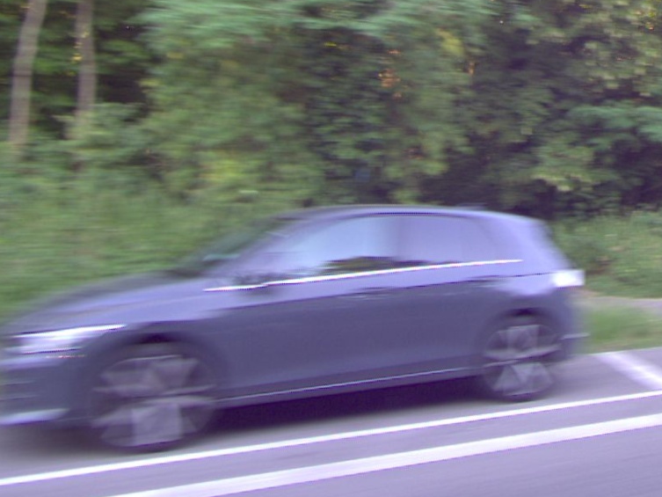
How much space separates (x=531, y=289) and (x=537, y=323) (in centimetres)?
31

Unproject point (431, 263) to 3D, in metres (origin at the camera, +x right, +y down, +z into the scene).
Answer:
(0.72, 0.11, 6.26)

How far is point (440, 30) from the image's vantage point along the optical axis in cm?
1508

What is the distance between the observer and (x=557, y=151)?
16.4m

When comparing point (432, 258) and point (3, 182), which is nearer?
point (432, 258)

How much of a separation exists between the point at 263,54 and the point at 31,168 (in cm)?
375

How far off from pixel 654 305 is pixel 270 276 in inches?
241

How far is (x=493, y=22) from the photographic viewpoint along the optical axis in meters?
19.1

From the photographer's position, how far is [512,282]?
6456mm

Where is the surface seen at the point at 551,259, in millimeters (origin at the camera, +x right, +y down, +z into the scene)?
(1741, 92, 6730)

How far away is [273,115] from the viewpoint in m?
14.3

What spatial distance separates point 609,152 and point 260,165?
807 cm

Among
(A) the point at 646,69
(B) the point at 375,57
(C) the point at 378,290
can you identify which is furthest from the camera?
(A) the point at 646,69

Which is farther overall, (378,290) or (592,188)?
(592,188)

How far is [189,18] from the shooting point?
1388 centimetres

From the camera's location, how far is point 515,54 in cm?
2033

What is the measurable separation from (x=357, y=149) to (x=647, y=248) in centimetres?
522

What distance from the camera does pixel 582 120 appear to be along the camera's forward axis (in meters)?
17.7

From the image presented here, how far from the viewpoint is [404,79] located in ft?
48.9

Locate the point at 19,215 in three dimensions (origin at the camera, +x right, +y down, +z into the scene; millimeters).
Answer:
(-4274, -489, 13502)

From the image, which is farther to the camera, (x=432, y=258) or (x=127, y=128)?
(x=127, y=128)

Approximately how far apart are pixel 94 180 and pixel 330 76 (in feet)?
13.5

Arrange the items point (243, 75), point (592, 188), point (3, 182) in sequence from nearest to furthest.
point (3, 182)
point (243, 75)
point (592, 188)
